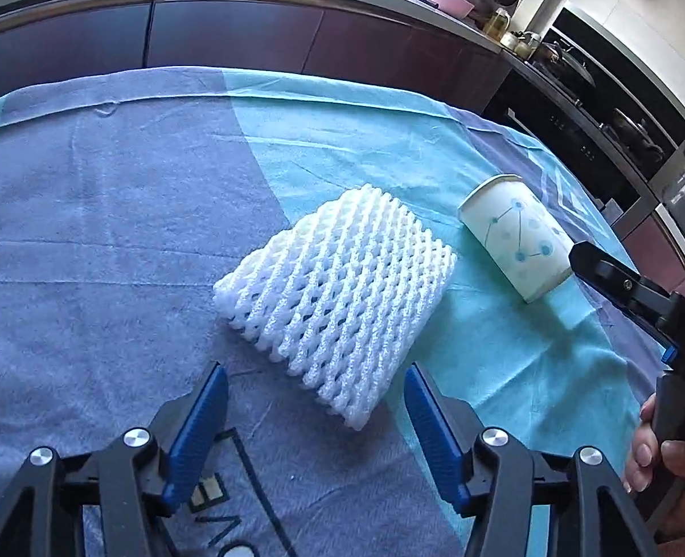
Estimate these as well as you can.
Query: Which of these two is further from the camera: the point at 551,233, the point at 48,81?
Result: the point at 48,81
Query: How much extra distance from the camera does the point at 593,443 have compared with the point at 27,355?
Result: about 9.2 centimetres
Query: the depth at the point at 304,199?
Result: about 19.3 centimetres
Query: Let me know the depth of the point at 130,111.
Result: about 17.5 centimetres
Query: Distance from the point at 551,233 to the point at 396,472?
Result: about 17.2 centimetres
Query: In this image, is the point at 396,472 over 28 centimetres away from the camera?
Result: nope
